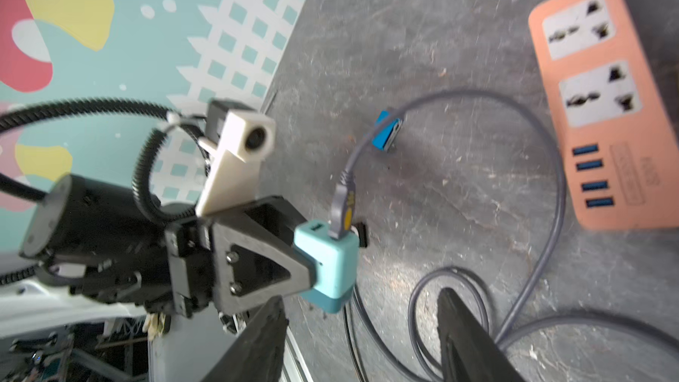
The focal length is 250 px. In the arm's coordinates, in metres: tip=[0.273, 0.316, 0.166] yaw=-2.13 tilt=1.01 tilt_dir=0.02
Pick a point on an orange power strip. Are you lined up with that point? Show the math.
Orange power strip: pixel (604, 109)
Going straight down, the gripper lands at: (487, 288)
Error right in the image ≈ 0.095 m
Error up in the image ≈ 0.105 m
Image right, in the arm's axes = (cos(yaw), sin(yaw)) = (cos(-2.13), sin(-2.13)) = (-0.531, -0.848)
Image up, in the arm's axes = (-sin(yaw), cos(yaw)) = (0.848, -0.531)
Move = error right × image right + error up × image up = 0.095 × (-0.531, -0.848) + 0.105 × (0.848, -0.531) = (0.039, -0.136) m
New position = tip + move = (0.273, 0.316) + (0.039, -0.136) = (0.312, 0.180) m
Distance to move = √(0.039² + (-0.136)²) = 0.141 m
Lined up (within 0.02 m)? 0.141 ≥ 0.02, so no
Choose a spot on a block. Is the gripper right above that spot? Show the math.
Block: pixel (327, 262)
Going straight down, the gripper lands at: (487, 288)
Error right in the image ≈ -0.052 m
Error up in the image ≈ 0.018 m
Image right, in the arm's axes = (cos(yaw), sin(yaw)) = (cos(-2.13), sin(-2.13)) = (-0.531, -0.848)
Image up, in the arm's axes = (-sin(yaw), cos(yaw)) = (0.848, -0.531)
Move = error right × image right + error up × image up = -0.052 × (-0.531, -0.848) + 0.018 × (0.848, -0.531) = (0.043, 0.035) m
New position = tip + move = (0.273, 0.316) + (0.043, 0.035) = (0.316, 0.351) m
Distance to move = √(0.043² + 0.035²) = 0.055 m
Lined up (within 0.02 m)? 0.055 ≥ 0.02, so no
